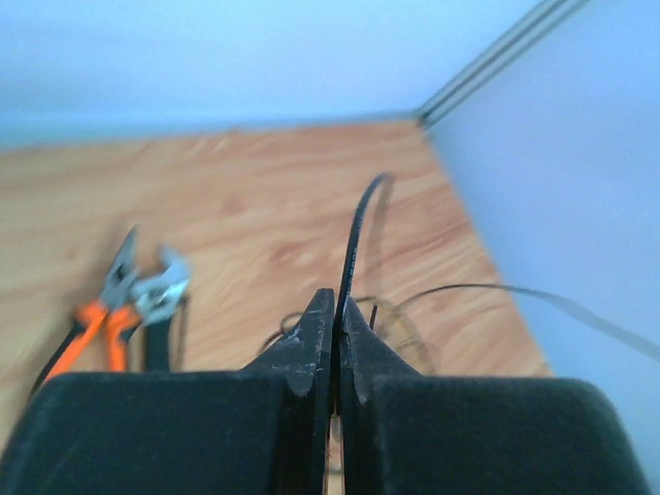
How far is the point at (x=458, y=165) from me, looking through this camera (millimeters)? 727
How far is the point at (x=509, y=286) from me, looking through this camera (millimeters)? 710
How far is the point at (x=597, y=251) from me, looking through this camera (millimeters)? 604
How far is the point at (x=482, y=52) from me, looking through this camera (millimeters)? 621
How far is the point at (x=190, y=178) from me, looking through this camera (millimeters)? 392
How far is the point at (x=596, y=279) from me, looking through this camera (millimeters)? 614
